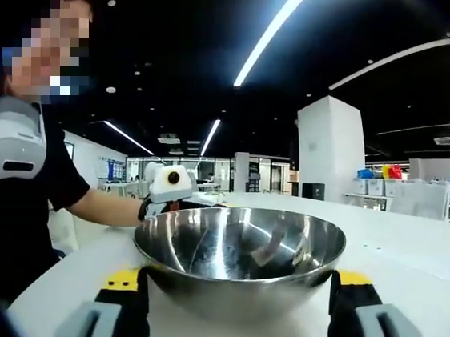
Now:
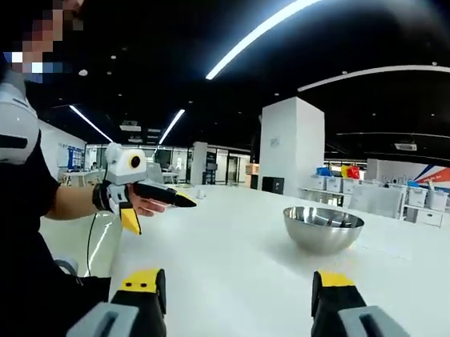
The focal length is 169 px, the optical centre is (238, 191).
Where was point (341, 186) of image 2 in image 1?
[383, 189]
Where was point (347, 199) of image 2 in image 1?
[390, 203]
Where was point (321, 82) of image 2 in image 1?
[351, 76]
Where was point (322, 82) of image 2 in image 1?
[352, 77]
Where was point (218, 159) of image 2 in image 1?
[262, 169]
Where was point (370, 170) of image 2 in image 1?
[412, 170]
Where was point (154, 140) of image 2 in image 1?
[195, 152]
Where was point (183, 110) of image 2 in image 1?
[219, 120]
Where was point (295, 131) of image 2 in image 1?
[331, 133]
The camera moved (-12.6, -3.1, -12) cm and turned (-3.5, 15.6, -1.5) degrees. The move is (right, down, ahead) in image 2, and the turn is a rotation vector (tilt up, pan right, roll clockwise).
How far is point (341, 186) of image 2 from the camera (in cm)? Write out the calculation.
Match in image 1: (383, 189)
Lens distortion: too large to triangulate
Estimated depth ≈ 219.6 cm
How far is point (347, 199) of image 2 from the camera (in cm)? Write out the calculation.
Match in image 1: (390, 203)
Lens distortion: too large to triangulate
Estimated depth ≈ 206.9 cm
